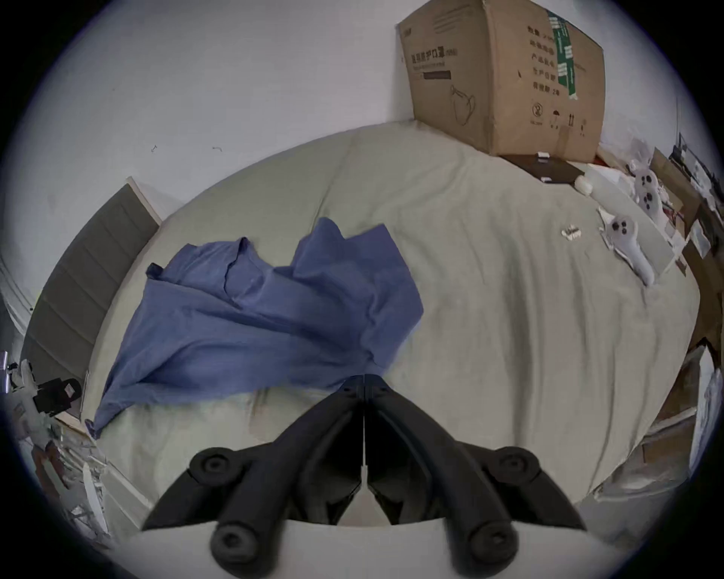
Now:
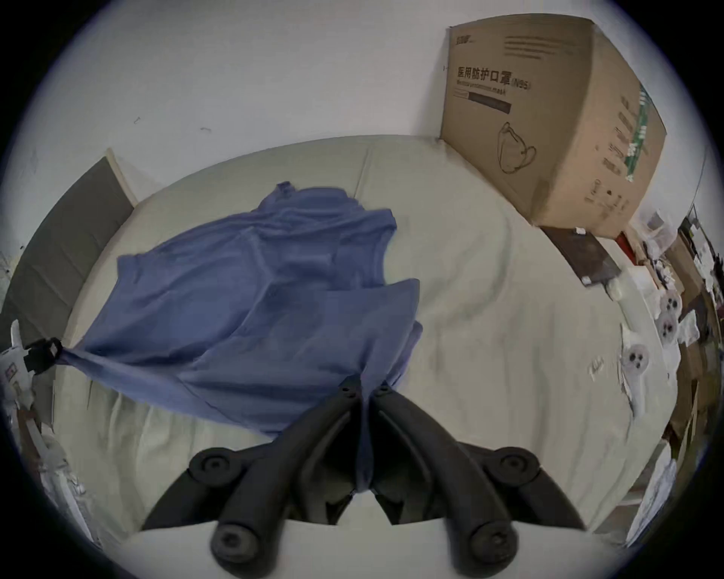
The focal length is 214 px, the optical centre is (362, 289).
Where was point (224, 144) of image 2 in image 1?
[234, 159]
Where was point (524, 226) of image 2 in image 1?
[480, 156]
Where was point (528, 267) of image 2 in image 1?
[481, 175]
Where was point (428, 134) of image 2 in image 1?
[402, 118]
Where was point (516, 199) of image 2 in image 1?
[474, 142]
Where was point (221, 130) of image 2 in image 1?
[229, 148]
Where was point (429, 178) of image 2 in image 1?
[399, 144]
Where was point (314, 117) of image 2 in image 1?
[304, 124]
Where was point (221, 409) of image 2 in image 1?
[242, 287]
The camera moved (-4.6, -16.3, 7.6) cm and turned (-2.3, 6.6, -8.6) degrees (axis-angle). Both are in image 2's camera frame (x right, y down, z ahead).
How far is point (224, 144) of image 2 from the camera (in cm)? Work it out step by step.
Match in image 1: (234, 159)
Lens distortion: too large to triangulate
Depth ~ 60.9 cm
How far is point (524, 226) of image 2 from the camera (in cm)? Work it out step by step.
Match in image 1: (480, 156)
Lens distortion: too large to triangulate
Depth ~ 33.9 cm
